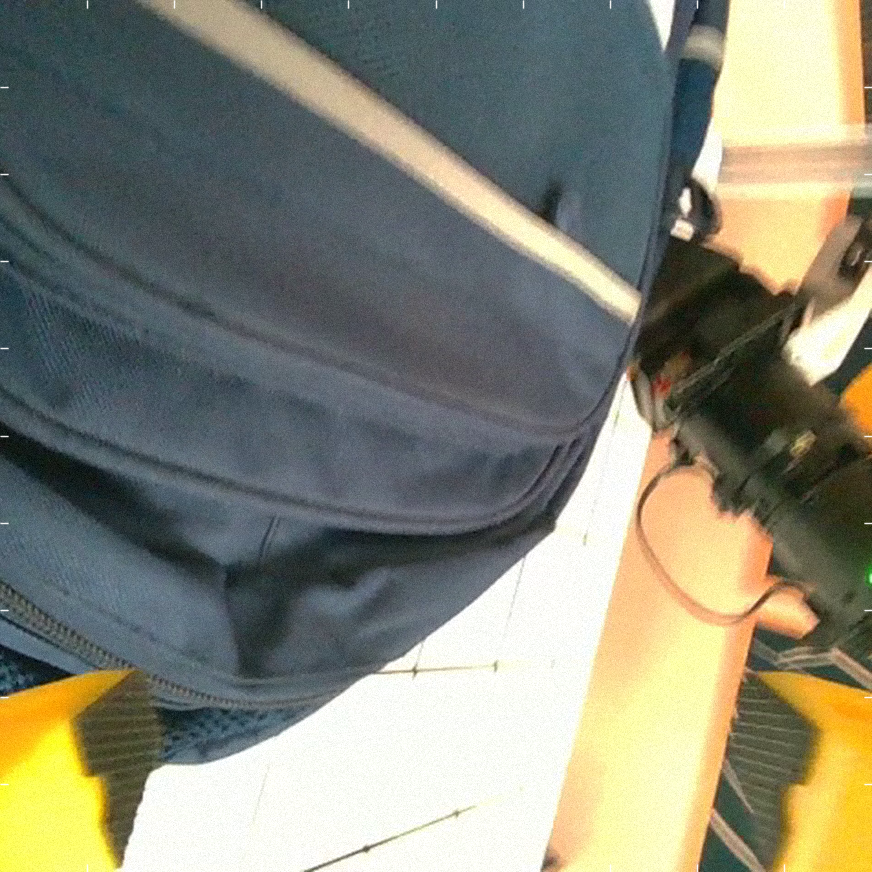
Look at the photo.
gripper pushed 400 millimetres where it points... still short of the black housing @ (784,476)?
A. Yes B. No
B.
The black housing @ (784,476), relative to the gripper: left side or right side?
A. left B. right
B.
